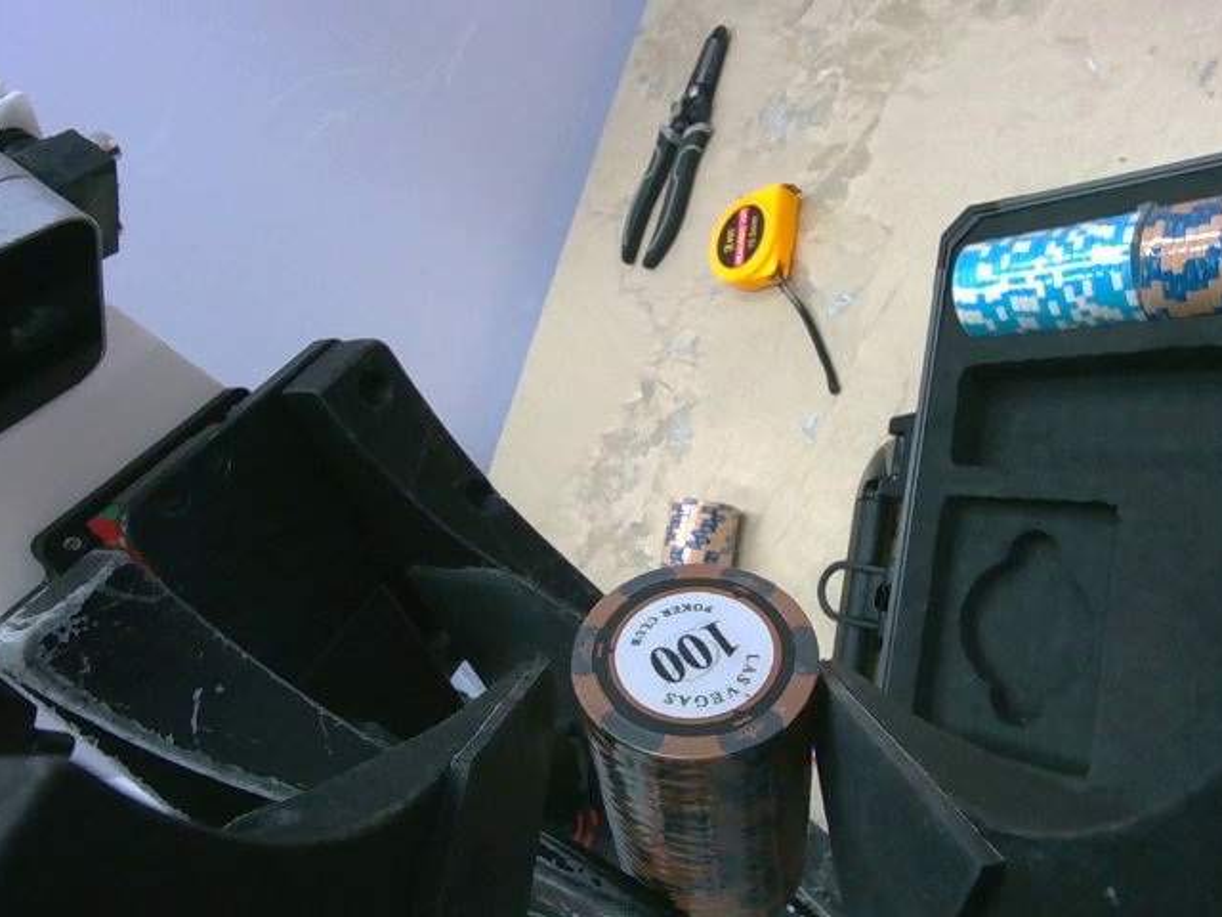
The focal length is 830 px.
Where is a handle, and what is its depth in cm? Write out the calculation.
Position in the image: (694, 142)
Edges: (654, 266), (700, 122)
Span in pixels = sqrt((700 - 654)**2 + (266 - 122)**2) = 151 px
Actual span ~ 10.3 cm
Distance = focal length * actual span / span in pixels = 830 * 10.3 / 151 = 56.6 cm
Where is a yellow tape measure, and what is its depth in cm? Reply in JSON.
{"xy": [755, 234], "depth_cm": 48.9}
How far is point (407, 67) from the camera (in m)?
0.613
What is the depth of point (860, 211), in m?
0.460
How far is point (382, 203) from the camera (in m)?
0.629
